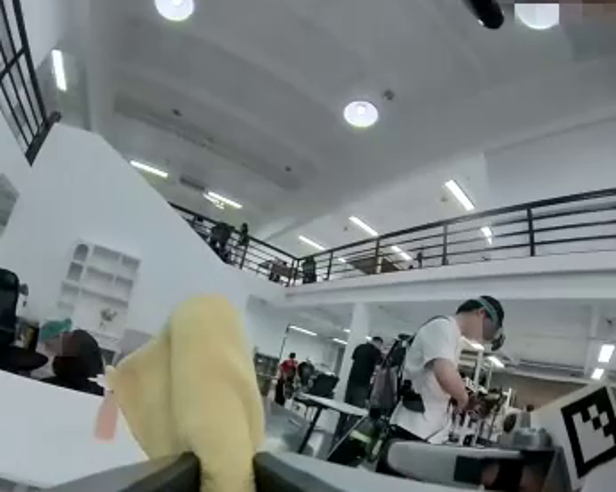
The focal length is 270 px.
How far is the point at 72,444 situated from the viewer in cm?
31.7

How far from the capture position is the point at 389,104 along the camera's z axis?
17.233ft

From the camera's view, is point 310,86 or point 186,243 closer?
point 186,243

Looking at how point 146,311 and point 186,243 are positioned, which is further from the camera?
point 186,243

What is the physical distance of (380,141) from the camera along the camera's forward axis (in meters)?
6.082

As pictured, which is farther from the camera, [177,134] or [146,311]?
[177,134]

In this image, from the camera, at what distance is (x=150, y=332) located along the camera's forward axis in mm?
3240

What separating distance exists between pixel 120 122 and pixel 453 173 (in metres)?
8.154

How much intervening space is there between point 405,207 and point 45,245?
26.238 feet

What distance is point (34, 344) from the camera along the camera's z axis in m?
1.491

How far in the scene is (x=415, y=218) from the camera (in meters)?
7.993

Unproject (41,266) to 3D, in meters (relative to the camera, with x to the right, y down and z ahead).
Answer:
(-3.317, 0.037, 2.358)

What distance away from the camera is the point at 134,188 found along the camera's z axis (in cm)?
350.9

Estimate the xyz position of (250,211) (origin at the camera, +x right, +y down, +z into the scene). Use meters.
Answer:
(-2.023, -1.292, 9.714)

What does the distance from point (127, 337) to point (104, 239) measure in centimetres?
144.9

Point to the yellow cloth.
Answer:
(202, 410)

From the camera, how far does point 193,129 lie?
255.30 inches

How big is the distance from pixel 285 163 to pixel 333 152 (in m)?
1.333
